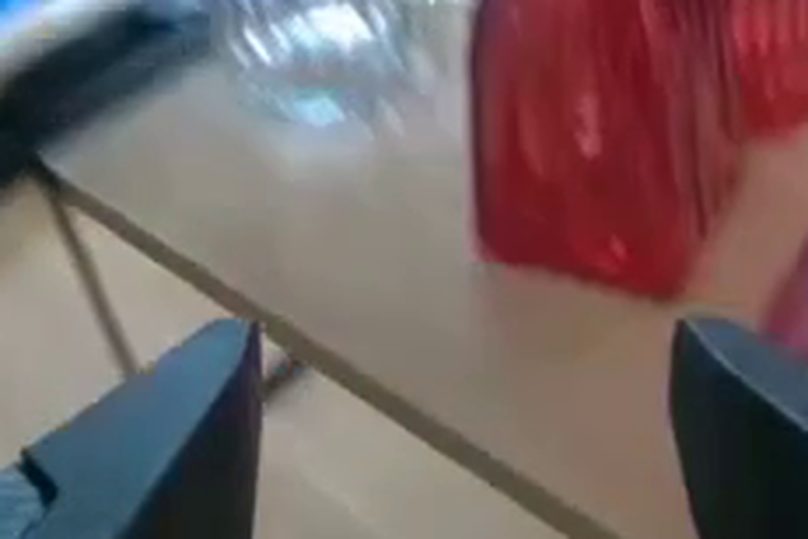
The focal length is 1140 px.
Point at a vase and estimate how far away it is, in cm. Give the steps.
Location: (603, 134)
Edge pixels: (477, 21), (711, 21)
Apparent span = 711 - 477 = 234 px
True span ≈ 4.8 cm
Depth = focal length × true span / apparent span = 1140 × 4.8 / 234 = 23.4 cm
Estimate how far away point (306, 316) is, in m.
0.27
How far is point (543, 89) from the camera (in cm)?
23.6
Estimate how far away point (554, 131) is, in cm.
23.9
